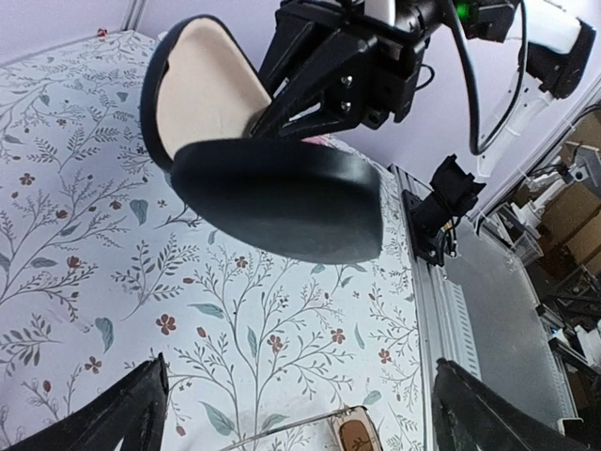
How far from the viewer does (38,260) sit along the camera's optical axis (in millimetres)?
197

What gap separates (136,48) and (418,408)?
2.452 feet

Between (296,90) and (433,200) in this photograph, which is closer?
(296,90)

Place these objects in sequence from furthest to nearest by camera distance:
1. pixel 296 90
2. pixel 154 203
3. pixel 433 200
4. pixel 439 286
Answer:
pixel 433 200
pixel 439 286
pixel 154 203
pixel 296 90

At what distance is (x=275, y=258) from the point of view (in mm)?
340

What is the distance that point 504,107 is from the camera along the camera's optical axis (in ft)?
1.297

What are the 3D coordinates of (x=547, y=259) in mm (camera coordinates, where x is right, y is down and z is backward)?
(3828, 592, -3853)

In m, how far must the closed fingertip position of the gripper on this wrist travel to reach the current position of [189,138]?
0.096

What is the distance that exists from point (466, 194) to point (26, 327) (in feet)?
1.899

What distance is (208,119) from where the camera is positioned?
0.124 metres

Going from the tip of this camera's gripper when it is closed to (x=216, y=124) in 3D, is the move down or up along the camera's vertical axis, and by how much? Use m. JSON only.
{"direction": "up", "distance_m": 0.093}

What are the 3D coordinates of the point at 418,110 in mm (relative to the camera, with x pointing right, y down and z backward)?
(273, -251, -663)

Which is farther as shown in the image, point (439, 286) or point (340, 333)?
point (439, 286)

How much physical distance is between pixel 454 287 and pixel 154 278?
46.3cm

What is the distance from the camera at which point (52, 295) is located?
0.189 meters

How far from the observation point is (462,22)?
19.7cm

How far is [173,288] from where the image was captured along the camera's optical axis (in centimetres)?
25.4

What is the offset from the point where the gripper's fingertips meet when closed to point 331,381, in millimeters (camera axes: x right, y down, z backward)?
(31, 95, -173)

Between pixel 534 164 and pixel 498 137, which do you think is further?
pixel 534 164

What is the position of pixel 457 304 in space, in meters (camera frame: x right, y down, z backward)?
(0.261, 0.136, -0.466)

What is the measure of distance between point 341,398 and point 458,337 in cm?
24.5

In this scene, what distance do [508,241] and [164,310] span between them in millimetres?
1055

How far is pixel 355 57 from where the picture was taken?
0.497 feet

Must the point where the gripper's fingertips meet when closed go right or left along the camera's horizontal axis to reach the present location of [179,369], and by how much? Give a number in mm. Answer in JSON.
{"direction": "left", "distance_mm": 88}

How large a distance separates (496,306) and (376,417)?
427mm

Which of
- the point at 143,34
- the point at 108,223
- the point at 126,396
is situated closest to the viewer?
the point at 126,396

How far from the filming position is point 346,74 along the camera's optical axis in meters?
0.159
